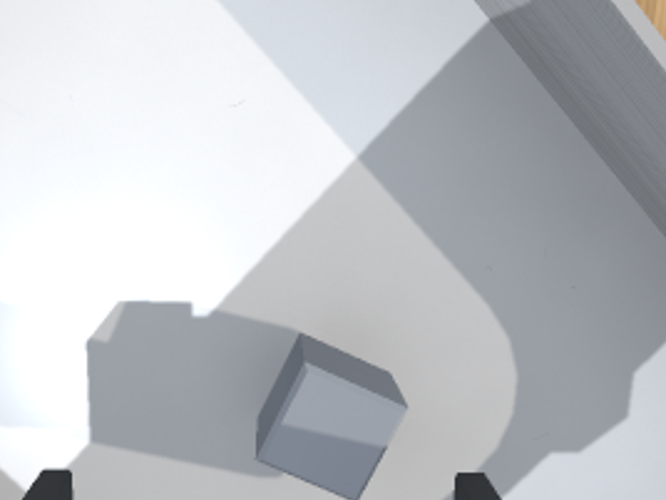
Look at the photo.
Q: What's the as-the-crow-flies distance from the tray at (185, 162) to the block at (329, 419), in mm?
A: 66 mm
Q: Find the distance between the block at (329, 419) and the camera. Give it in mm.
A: 140 mm
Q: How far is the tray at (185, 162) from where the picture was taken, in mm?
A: 153 mm
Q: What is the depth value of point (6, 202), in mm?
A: 150 mm
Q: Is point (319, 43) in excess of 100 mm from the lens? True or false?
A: True
